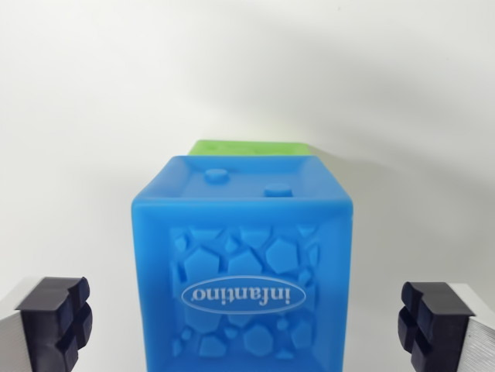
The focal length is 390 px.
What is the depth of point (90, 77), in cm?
18.6
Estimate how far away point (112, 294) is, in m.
0.22
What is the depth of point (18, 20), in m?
0.18
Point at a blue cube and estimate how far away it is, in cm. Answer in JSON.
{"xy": [243, 238], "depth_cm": 9.4}
